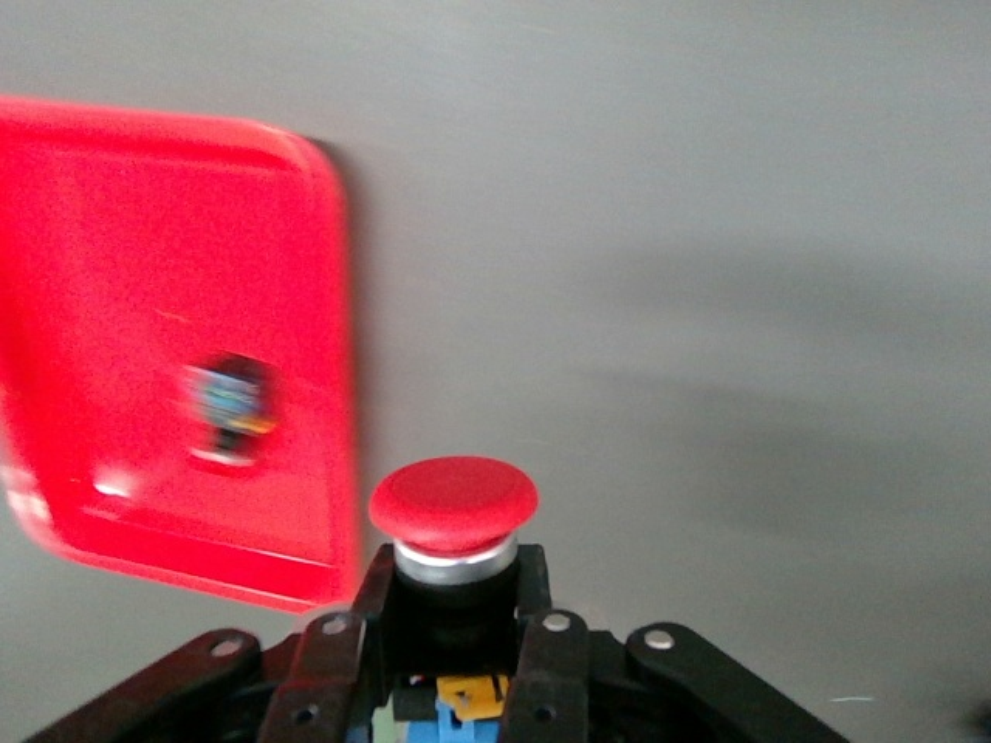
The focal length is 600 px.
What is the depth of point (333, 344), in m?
0.362
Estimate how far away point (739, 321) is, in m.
0.315
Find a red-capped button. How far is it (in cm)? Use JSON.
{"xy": [449, 506], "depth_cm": 13.3}
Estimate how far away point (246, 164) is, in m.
0.333
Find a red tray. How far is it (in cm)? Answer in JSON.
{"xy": [171, 243], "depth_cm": 36.5}
